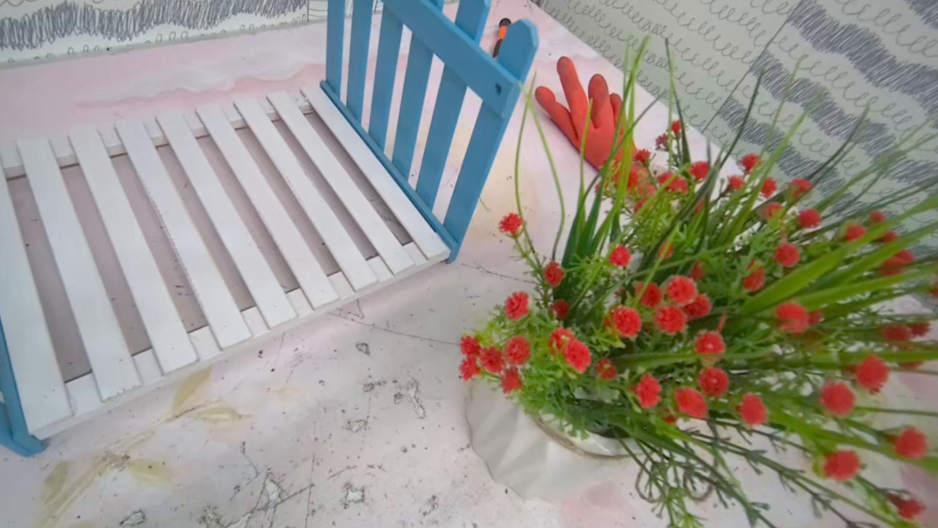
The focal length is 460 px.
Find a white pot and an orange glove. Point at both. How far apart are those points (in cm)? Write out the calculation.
White pot: at (544, 464), depth: about 23.4 cm
Orange glove: at (598, 99), depth: about 47.2 cm
Gap across the image: about 30.3 cm
Depth gap = 47.2 - 23.4 = 23.8 cm
Straight-line distance = sqrt(gap across the image^2 + depth gap^2) = sqrt(30.3^2 + 23.8^2) = 38.5 cm
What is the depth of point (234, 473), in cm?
24.9
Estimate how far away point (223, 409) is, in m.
0.267
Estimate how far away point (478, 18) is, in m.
0.254
